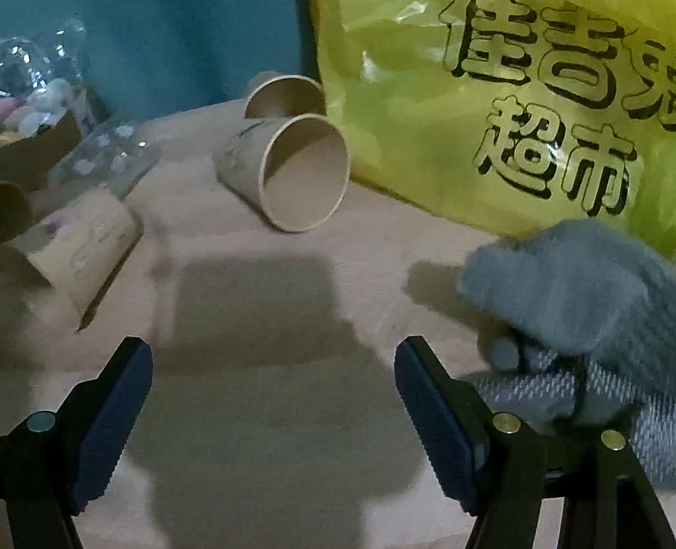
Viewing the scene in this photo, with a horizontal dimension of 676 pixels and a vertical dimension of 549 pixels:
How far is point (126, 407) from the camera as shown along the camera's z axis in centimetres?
8.6

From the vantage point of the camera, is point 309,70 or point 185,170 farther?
point 309,70

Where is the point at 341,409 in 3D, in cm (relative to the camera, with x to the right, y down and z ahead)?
(0.3, 6.2, 18.0)

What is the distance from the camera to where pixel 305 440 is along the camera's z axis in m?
0.170

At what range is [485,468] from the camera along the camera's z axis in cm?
7.1

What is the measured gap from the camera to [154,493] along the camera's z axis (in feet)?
0.501

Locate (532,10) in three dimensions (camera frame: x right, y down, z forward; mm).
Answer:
(124, -149, 180)

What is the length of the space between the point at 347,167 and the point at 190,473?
0.673 feet

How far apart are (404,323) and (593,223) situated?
110 millimetres

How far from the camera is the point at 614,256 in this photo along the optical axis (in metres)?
0.145

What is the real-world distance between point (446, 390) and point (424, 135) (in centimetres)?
18.8

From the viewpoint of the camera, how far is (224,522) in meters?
0.145

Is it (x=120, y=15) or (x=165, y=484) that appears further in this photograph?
(x=120, y=15)

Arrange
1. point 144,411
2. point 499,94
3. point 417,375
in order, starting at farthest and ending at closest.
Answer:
1. point 499,94
2. point 144,411
3. point 417,375

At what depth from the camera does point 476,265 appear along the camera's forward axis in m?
0.156

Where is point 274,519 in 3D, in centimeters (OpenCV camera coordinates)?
(-2.3, 10.5, 14.6)

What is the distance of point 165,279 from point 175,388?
3.28 inches

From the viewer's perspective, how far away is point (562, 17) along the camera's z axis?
0.562 ft

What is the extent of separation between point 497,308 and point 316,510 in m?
0.110

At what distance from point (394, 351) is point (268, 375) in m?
0.063

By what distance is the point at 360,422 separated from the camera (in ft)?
0.572

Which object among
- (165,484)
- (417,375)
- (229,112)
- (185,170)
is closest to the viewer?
(417,375)

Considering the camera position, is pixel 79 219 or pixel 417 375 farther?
pixel 79 219
